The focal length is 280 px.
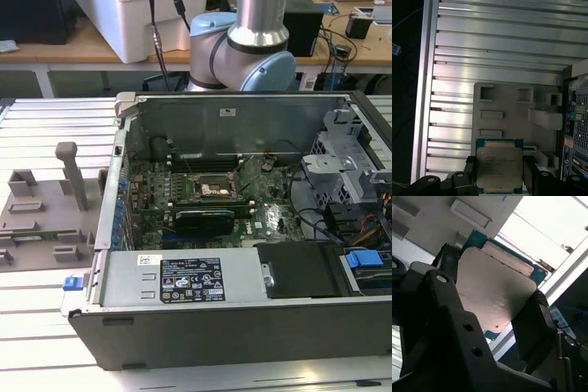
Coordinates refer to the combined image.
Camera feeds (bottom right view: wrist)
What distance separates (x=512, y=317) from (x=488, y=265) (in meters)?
0.04

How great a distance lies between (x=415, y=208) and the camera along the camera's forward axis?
0.38 meters

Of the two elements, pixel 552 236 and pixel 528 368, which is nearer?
pixel 528 368

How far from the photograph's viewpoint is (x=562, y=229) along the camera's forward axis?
409 mm

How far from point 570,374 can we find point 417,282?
66 millimetres

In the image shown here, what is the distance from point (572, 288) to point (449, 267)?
1.30 meters

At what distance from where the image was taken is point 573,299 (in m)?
1.39

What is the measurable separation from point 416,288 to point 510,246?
32.4 centimetres

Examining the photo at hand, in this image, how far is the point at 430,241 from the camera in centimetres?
40.2

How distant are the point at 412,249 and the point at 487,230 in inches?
4.57

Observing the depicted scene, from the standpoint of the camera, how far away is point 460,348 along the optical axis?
0.08 metres

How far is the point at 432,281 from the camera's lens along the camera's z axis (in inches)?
4.10

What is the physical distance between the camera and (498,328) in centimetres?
16.2

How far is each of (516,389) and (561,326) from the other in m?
1.43

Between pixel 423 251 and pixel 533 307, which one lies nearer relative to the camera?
pixel 533 307

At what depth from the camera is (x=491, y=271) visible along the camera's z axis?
14.3cm

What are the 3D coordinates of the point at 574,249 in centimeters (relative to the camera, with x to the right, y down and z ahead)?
(12.4, -6.6, 42.5)

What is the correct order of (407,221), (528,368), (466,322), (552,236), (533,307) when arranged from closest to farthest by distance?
(466,322) → (528,368) → (533,307) → (407,221) → (552,236)

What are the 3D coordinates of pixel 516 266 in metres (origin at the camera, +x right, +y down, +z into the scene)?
(0.013, -0.014, 0.144)

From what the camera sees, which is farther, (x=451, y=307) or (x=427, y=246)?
(x=427, y=246)

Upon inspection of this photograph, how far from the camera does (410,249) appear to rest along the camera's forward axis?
0.41 meters

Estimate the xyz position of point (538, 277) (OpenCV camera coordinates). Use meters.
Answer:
(0.025, -0.009, 0.149)

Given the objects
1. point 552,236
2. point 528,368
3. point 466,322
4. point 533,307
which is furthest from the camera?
point 552,236
